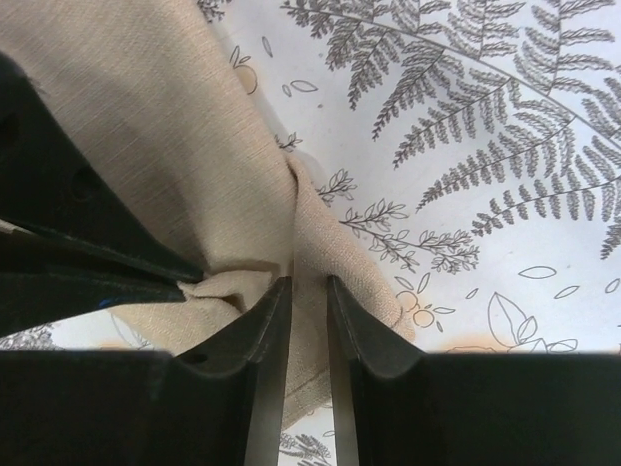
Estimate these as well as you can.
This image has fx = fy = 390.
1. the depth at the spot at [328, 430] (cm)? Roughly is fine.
19 cm
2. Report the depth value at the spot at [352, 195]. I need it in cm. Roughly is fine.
15 cm
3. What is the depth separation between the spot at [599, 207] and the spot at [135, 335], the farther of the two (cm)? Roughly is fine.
6 cm
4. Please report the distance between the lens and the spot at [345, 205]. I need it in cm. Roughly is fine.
15 cm
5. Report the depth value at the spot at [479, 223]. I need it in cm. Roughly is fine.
14 cm
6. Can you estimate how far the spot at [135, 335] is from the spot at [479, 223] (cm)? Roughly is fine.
17 cm
